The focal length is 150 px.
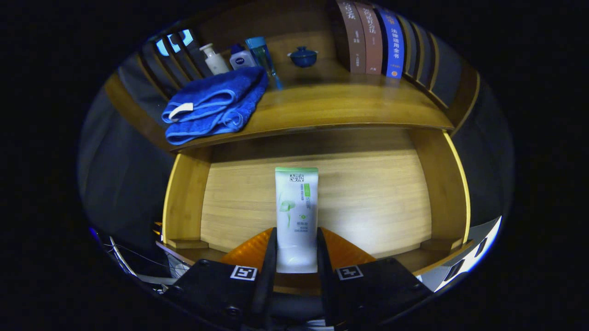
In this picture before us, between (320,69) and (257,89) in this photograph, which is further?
(320,69)

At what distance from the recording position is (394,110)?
0.556ft

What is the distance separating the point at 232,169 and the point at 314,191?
25.1 cm

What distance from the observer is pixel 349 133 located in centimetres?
30.0

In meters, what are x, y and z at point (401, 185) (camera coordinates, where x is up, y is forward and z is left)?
(-0.031, 0.240, -0.201)

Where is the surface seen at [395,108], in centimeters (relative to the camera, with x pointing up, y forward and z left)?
(10.9, 17.1, -14.7)

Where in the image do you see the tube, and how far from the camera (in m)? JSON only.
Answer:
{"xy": [296, 211], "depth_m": 0.123}

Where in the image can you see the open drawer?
(317,192)

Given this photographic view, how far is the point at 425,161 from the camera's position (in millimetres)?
221

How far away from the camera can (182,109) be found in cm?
17.0

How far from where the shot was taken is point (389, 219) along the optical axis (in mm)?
224

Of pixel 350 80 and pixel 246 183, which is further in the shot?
pixel 246 183

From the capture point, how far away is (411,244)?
0.193 m

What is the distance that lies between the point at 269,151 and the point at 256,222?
16.9 centimetres

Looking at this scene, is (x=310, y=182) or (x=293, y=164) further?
(x=293, y=164)

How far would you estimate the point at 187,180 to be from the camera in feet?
0.838

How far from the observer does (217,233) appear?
27.0 cm

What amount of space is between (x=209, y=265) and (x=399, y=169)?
0.327 m

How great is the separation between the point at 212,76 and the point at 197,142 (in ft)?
0.541
